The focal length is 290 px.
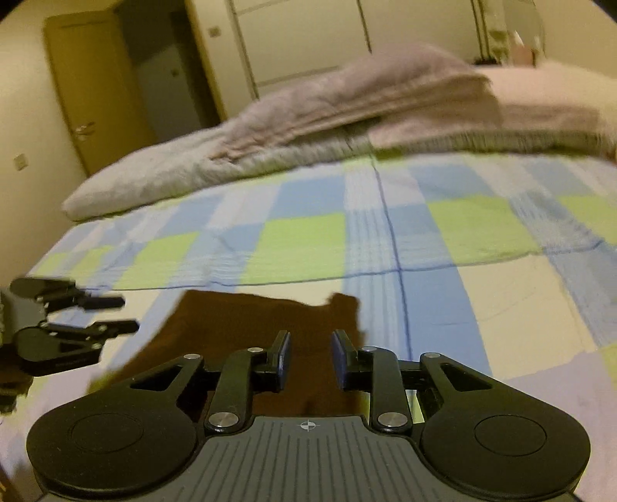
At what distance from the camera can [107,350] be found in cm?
31.5

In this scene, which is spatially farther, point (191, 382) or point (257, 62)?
point (257, 62)

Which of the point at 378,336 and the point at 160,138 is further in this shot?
the point at 160,138

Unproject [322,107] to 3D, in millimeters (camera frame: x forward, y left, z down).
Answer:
(559, -25, -351)

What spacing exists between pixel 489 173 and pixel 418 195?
174 mm

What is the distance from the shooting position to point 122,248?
56.3 centimetres

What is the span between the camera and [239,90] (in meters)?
1.745

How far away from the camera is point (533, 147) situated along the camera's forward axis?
0.481 meters

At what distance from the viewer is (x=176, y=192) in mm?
703

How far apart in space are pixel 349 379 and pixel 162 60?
275.3cm

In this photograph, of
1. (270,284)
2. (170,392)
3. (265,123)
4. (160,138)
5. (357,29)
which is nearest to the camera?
(170,392)

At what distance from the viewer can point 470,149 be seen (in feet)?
1.736

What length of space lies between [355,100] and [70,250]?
0.914 m

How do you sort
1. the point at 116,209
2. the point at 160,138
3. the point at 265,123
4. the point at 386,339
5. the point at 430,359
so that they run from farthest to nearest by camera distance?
the point at 160,138, the point at 116,209, the point at 265,123, the point at 386,339, the point at 430,359

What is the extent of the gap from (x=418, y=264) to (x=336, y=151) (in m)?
0.376

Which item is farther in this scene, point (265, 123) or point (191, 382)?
point (265, 123)

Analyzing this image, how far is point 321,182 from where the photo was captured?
55.4 centimetres

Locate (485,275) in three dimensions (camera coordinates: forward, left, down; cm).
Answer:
(28.1, -19.7, 0.8)

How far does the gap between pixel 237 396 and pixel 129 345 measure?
1.124 ft

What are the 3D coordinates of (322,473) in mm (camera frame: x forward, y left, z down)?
(42, -2, 37)

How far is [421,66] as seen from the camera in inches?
17.68

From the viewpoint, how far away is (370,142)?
56.4cm
